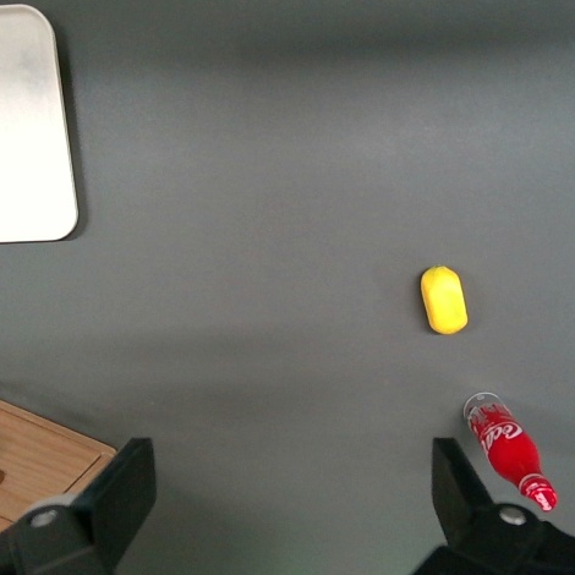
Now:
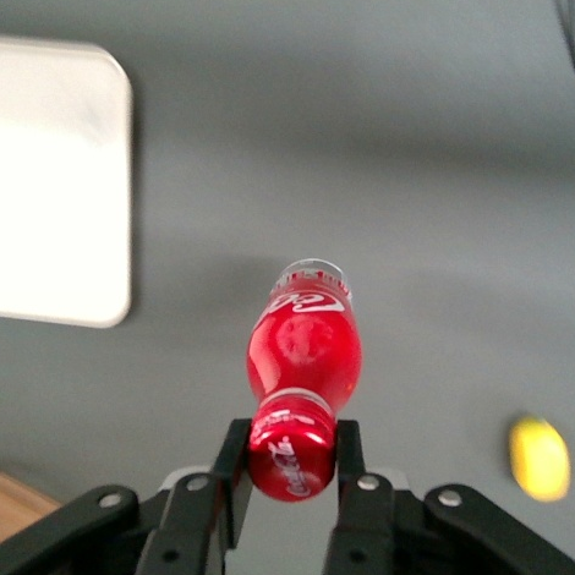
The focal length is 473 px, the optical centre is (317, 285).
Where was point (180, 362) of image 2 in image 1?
[129, 266]
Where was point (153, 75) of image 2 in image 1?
[71, 21]
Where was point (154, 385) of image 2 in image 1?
[110, 291]
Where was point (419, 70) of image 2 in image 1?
out of view
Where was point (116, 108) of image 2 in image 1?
[45, 53]
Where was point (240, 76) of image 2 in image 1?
[141, 11]
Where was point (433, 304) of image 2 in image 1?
[332, 179]
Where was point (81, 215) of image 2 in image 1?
[29, 149]
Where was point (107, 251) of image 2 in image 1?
[54, 176]
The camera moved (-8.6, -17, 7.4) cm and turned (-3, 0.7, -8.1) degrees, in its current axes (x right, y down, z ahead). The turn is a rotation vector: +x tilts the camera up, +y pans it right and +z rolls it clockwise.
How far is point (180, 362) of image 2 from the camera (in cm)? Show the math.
In image 1: (129, 266)
Lens distortion: small
With the camera's turn undone = (129, 266) rotated by (3, -0.7, 8.1) degrees = (128, 214)
Parallax in y = 214 - 362 = -148 px
Pixels from centre = 214 - 285 = -71 px
Depth = (focal length * move down - pixels from centre * move ahead) / parallax = (473 * (-17) - (-71) * 7.4) / (-148) = (-8041 - (-525.4)) / (-148) = -7515.6 / (-148) = 50.8 cm
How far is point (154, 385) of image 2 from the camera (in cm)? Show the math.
In image 1: (110, 291)
Lens distortion: small
With the camera's turn undone = (110, 291) rotated by (3, -0.7, 8.1) degrees = (106, 236)
Parallax in y = 236 - 385 = -149 px
Pixels from centre = 236 - 285 = -49 px
Depth = (focal length * move down - pixels from centre * move ahead) / parallax = (473 * (-17) - (-49) * 7.4) / (-149) = (-8041 - (-362.6)) / (-149) = -7678.4 / (-149) = 51.5 cm
